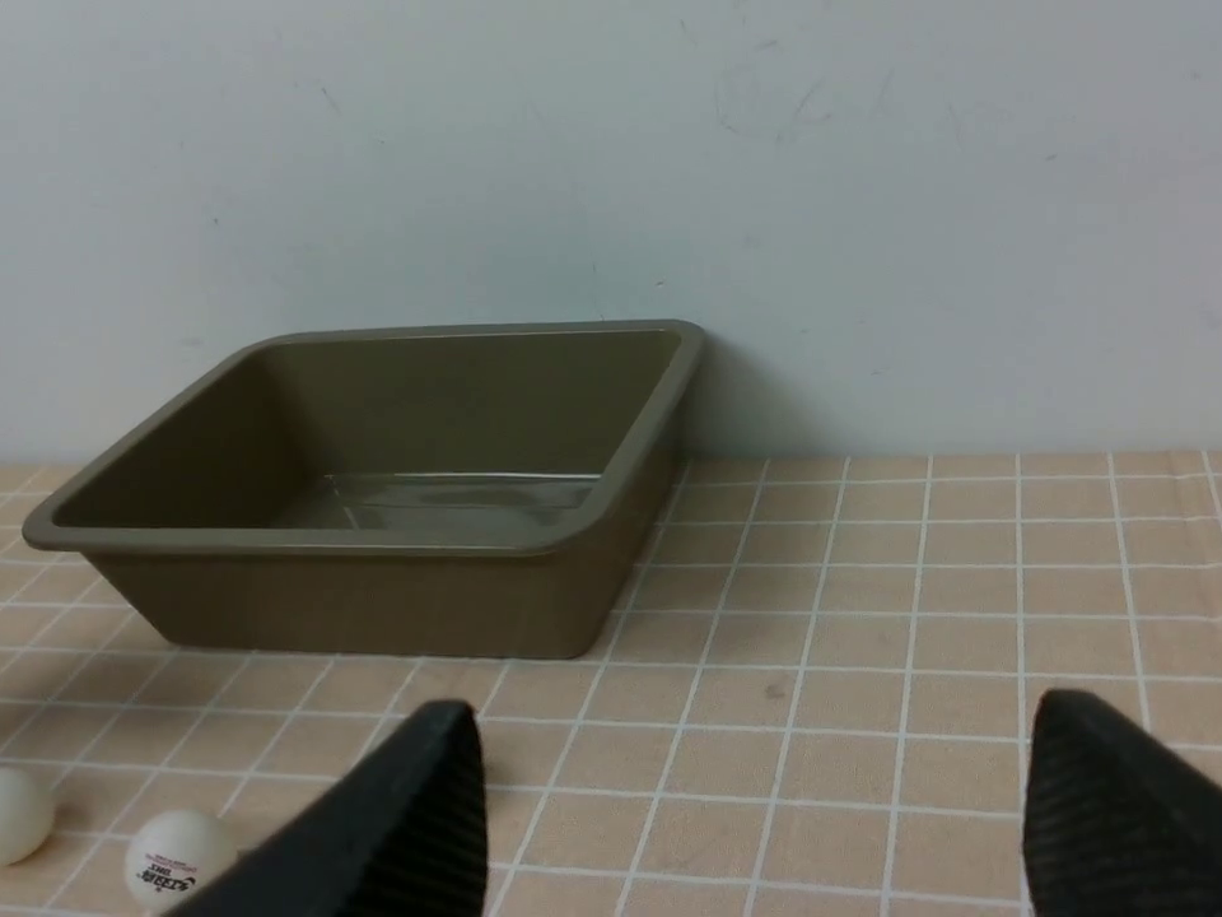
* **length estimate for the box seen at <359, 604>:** 12.8 in
